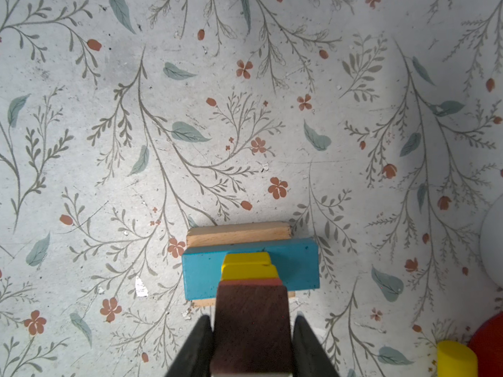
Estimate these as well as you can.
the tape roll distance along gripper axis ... 9 cm
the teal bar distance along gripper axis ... 6 cm
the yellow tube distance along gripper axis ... 4 cm
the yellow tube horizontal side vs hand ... right
